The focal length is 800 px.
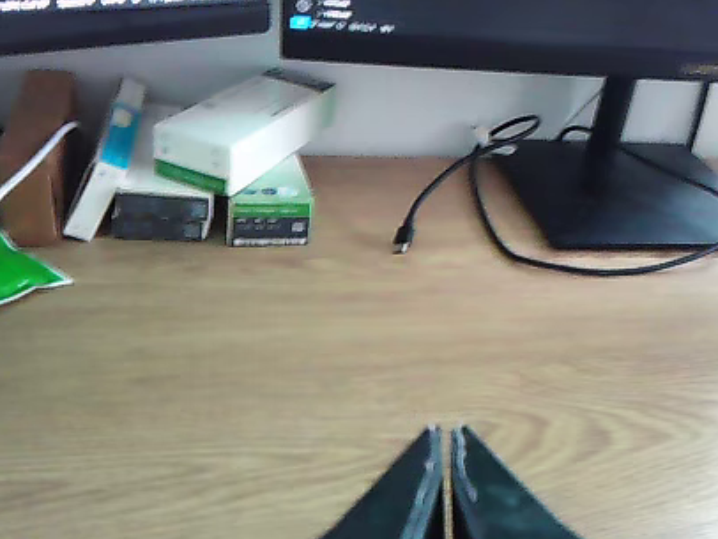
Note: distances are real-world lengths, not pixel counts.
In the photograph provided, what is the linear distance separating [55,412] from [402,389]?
15.1 centimetres

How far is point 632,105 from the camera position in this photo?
0.664 meters

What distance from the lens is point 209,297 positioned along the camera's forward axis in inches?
17.15

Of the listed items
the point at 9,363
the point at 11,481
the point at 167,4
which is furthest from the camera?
the point at 167,4

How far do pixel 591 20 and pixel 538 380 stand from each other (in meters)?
0.239

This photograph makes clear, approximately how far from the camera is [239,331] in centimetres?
41.1

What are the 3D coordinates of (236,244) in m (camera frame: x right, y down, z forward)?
(-0.073, -0.015, 0.487)

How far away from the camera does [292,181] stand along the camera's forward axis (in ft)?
1.670

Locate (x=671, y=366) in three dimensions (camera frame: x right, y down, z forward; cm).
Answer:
(16.6, 5.2, 41.5)

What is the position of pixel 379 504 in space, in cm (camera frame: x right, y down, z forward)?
(0.3, 3.0, 10.2)

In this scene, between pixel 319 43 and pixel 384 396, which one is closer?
pixel 384 396

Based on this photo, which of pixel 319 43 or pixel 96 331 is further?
pixel 319 43

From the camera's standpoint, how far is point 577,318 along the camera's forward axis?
17.63 inches

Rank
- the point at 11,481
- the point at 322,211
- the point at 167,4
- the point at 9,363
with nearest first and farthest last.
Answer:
the point at 11,481
the point at 9,363
the point at 167,4
the point at 322,211

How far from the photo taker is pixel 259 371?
384mm

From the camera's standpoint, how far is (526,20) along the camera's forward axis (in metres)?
0.488

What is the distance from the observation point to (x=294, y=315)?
427 mm

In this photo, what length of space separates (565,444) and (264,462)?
0.134 metres

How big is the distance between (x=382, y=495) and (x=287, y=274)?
0.361 meters

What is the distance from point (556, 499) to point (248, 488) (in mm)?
126

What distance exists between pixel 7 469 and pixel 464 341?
0.217 metres

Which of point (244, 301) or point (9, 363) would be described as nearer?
point (9, 363)

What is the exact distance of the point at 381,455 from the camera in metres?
0.341
